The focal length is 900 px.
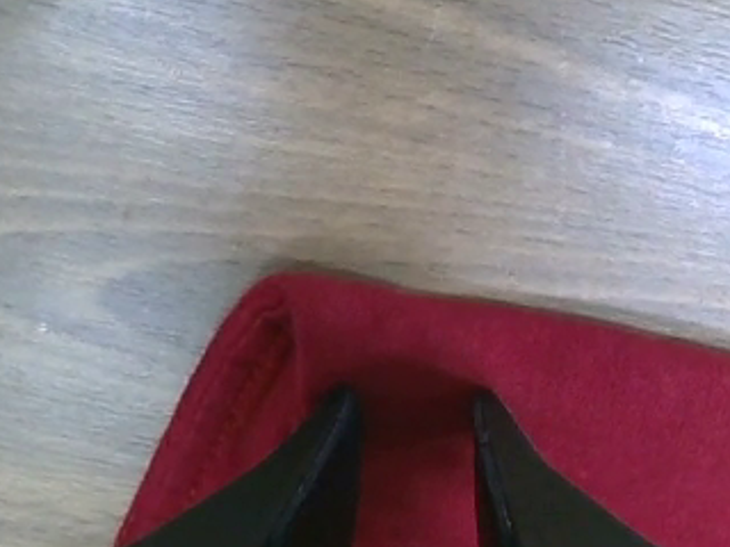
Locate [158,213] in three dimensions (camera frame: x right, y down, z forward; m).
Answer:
(-0.033, -0.010, 0.146)

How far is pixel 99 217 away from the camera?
0.479ft

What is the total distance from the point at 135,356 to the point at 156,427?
0.043ft

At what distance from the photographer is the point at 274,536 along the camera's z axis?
8.6cm

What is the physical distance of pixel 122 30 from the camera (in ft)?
0.456

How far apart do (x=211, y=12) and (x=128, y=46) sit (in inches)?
0.53

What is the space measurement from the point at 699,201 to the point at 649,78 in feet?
0.074

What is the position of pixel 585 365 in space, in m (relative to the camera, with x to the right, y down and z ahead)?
(0.038, 0.016, 0.150)

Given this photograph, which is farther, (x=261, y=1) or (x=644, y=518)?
(x=644, y=518)

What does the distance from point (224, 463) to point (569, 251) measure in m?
0.068

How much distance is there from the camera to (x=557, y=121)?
0.470 ft

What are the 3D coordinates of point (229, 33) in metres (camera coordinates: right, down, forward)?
(-0.020, -0.037, 0.139)

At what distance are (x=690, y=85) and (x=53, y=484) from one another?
0.127 m

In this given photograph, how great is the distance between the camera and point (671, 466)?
15.5 centimetres

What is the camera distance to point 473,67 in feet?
0.463

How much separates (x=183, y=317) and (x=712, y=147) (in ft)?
0.303

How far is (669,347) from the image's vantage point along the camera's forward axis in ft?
0.497

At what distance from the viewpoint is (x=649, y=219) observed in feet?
0.484

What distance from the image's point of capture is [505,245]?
148mm
